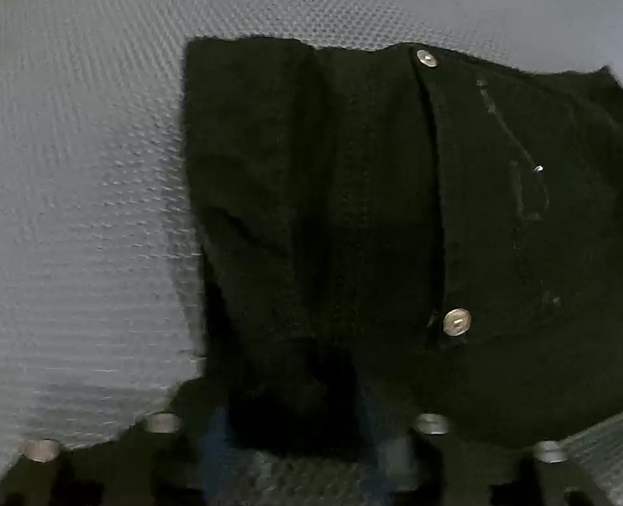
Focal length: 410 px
From the camera, pixel column 308, row 349 is more distant than pixel column 44, row 453 by 5.3 cm.
Measured from the camera, pixel column 169, row 348 is 14.5 cm away.
From the look of it, pixel column 38, row 199 is 15.7 cm from the camera.
